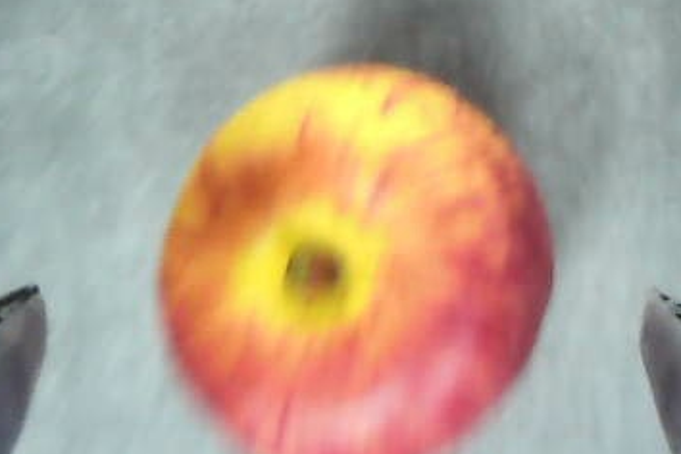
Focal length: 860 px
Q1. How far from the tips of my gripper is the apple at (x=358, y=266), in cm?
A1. 1.0

